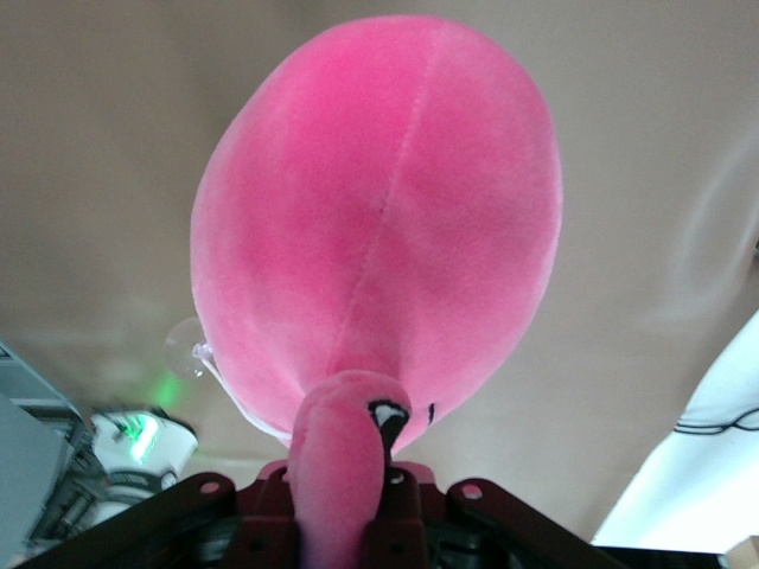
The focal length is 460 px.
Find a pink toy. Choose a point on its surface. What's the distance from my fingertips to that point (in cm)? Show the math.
Where the fingertips would meet: pixel (354, 463), depth ≈ 16.4 cm
Pink toy: pixel (380, 225), depth ≈ 13.2 cm
Forward = object depth − fingertip depth = 13.2 − 16.4 = -3.2 cm
Right of the fingertips ≈ 0.9 cm
Down from the fingertips ≈ -8.0 cm
Distance = √(forward² + right² + down²) = √((-3.2)² + 0.9² + (-8.0)²) = 8.7 cm
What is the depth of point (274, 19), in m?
0.39
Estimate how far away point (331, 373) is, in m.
0.12
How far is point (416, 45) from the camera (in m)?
0.14
